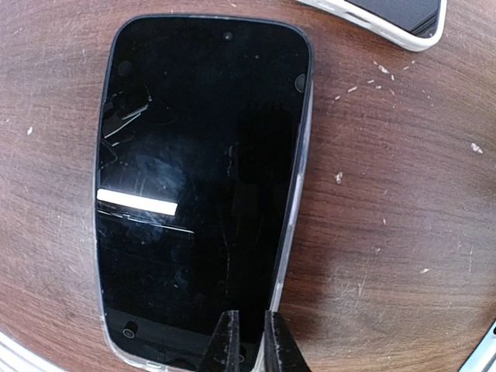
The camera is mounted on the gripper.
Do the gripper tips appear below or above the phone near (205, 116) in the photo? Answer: In the photo, the gripper tips are below the phone near (205, 116).
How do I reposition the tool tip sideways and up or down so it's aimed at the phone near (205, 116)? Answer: About 1.8 cm to the left and 7.3 cm up.
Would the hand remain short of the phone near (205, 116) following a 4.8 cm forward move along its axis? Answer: Nope
